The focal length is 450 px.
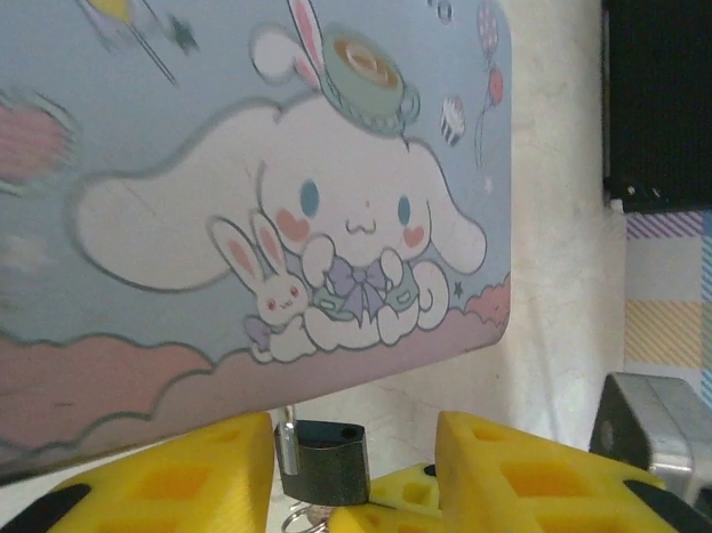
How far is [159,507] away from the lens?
0.058 m

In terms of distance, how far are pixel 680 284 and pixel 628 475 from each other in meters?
0.672

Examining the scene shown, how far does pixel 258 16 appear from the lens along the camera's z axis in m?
0.090

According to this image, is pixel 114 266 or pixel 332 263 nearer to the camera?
pixel 114 266

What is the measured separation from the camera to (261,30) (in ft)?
0.297

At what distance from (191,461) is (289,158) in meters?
0.062

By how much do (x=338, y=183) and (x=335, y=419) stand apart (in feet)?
0.450

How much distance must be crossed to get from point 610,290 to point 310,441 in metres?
0.512

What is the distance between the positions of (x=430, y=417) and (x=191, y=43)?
23.7 cm

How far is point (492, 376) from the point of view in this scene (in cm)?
32.2

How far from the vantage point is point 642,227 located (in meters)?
0.642

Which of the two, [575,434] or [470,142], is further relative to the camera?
[575,434]

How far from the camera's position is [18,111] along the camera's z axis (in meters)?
0.062

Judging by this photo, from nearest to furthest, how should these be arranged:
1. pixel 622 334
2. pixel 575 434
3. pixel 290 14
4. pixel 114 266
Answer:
1. pixel 114 266
2. pixel 290 14
3. pixel 575 434
4. pixel 622 334

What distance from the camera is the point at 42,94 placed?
0.211 feet

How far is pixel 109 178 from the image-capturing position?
0.071 metres

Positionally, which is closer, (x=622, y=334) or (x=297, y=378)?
(x=297, y=378)

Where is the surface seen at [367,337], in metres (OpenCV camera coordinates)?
(0.003, 0.018, 0.116)

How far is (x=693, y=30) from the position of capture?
1.490ft

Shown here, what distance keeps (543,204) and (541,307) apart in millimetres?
89

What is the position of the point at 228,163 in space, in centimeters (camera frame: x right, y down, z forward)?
(-2.5, -2.0, 8.6)

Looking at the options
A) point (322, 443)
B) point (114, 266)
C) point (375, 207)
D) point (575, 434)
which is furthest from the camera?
point (575, 434)

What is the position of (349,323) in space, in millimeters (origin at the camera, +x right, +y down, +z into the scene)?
(-2, 14, 111)
